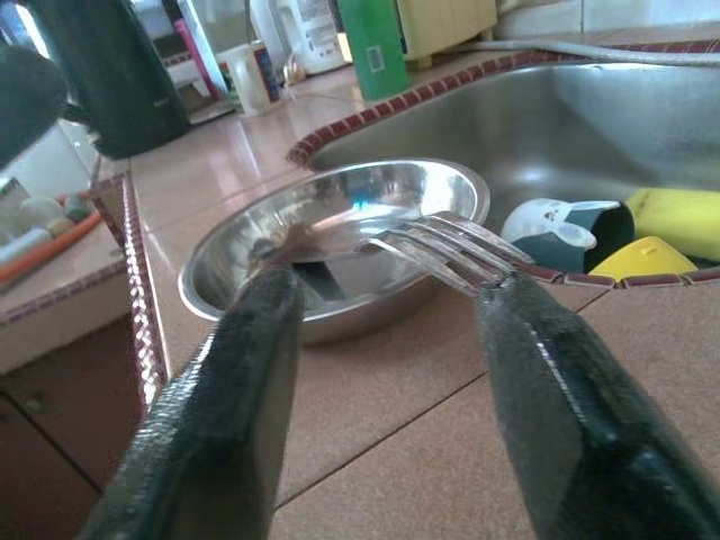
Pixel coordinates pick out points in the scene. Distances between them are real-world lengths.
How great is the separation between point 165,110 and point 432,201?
599mm

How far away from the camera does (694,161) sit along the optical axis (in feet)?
1.34

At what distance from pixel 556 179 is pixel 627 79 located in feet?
0.43

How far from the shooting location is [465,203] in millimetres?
203

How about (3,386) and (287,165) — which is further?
(3,386)

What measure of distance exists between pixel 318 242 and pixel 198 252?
0.207 feet

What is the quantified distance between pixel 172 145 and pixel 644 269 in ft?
2.10

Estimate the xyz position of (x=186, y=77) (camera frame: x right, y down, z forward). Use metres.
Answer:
(-0.317, -0.338, 0.826)

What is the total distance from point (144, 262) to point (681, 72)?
458 mm

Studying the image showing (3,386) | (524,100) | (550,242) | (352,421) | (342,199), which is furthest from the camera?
(3,386)

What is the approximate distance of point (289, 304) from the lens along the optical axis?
0.294 ft

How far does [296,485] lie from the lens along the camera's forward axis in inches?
5.30

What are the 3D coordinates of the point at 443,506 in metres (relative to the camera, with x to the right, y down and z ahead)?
(0.022, 0.063, 0.116)

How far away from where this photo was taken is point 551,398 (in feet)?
0.21

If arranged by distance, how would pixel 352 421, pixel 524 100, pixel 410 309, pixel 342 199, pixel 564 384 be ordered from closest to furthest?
pixel 564 384
pixel 352 421
pixel 410 309
pixel 342 199
pixel 524 100

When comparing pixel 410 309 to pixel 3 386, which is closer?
pixel 410 309

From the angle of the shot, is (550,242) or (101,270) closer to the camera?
(550,242)

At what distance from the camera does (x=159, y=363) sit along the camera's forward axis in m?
0.21

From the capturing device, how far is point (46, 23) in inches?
23.65

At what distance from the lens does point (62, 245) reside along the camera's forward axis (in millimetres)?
757

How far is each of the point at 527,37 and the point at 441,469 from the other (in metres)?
0.62

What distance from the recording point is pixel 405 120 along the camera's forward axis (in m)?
0.52

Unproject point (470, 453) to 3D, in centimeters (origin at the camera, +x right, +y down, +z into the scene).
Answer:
(3.1, 5.3, 12.7)
